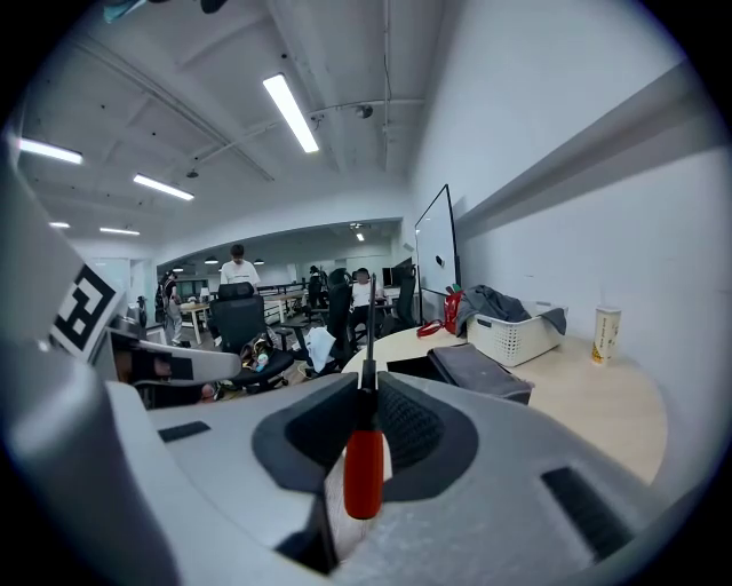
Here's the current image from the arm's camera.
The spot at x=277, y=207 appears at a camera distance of 3.185 m.
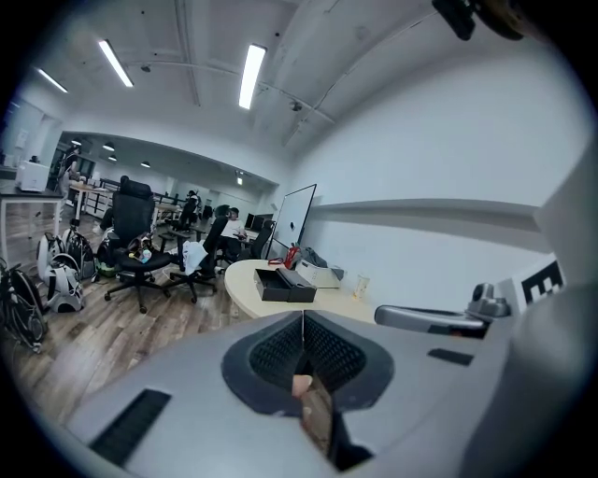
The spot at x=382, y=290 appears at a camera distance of 0.879 m.
